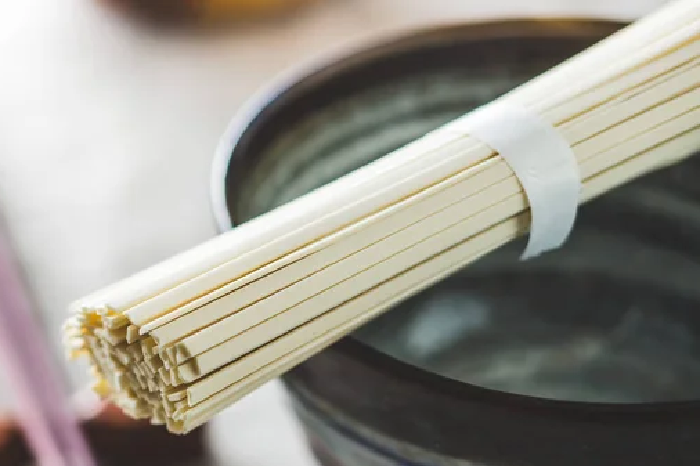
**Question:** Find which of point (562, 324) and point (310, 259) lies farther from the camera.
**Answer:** Point (562, 324).

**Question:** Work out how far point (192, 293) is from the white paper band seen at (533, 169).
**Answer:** 0.066 m.

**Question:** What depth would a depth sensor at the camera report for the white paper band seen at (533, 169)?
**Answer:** 0.281 m.

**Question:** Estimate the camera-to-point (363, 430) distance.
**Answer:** 0.274 m.

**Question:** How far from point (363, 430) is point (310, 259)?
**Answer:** 0.032 m.

